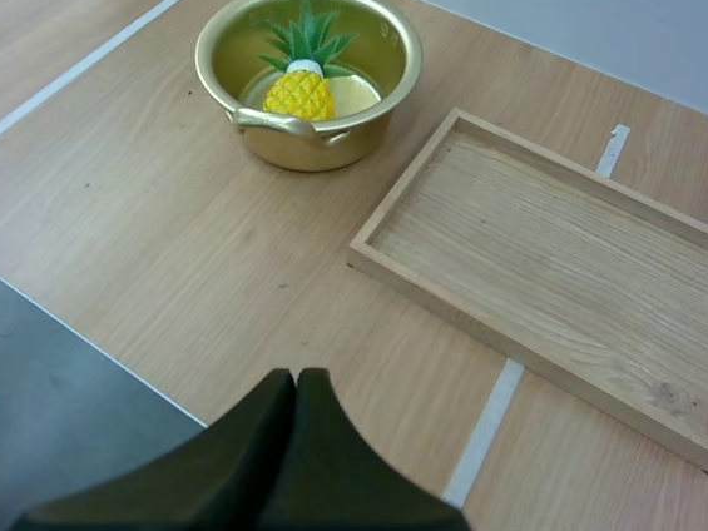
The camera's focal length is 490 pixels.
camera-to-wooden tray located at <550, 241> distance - 35.3 cm
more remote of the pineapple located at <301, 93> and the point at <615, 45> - the point at <615, 45>
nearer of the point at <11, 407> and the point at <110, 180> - the point at <110, 180>
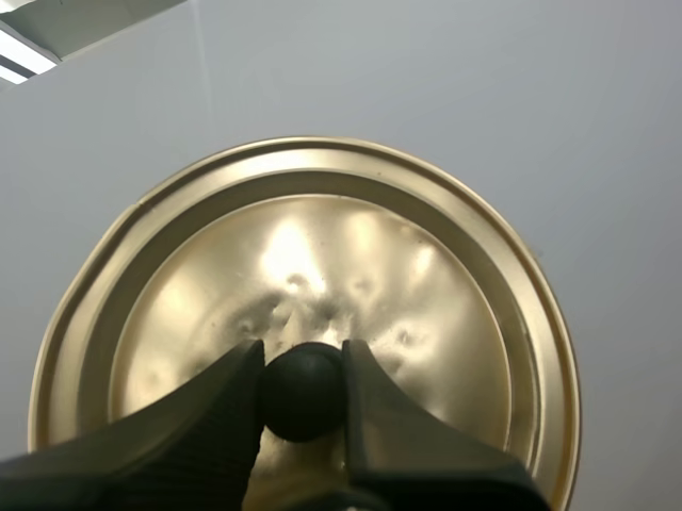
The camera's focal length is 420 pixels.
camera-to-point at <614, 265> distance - 22.1 cm
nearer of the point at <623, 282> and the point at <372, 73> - the point at <623, 282>
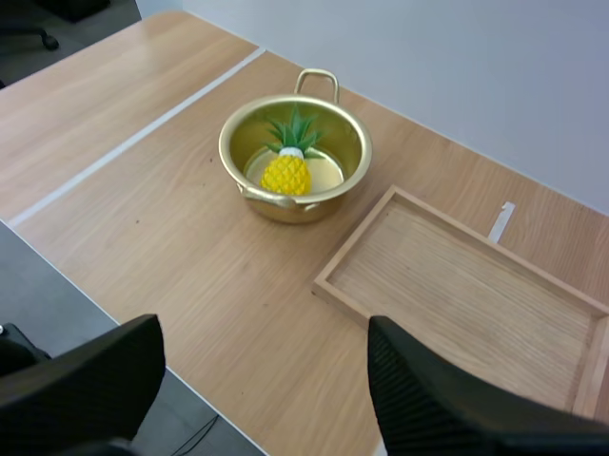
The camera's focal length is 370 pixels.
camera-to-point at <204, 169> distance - 46.4 cm
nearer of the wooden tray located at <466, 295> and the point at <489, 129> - the wooden tray located at <466, 295>
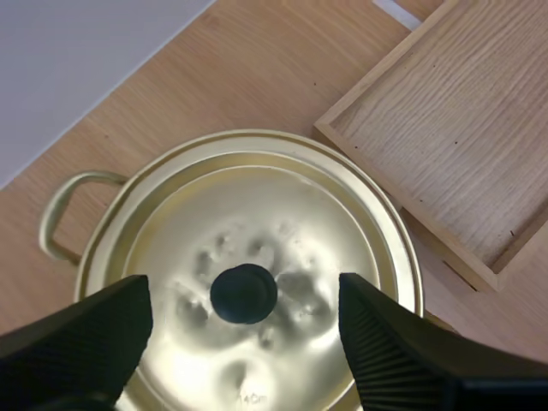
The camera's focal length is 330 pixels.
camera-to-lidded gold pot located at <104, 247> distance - 17.0 cm
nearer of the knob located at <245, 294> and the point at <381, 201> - the knob located at <245, 294>
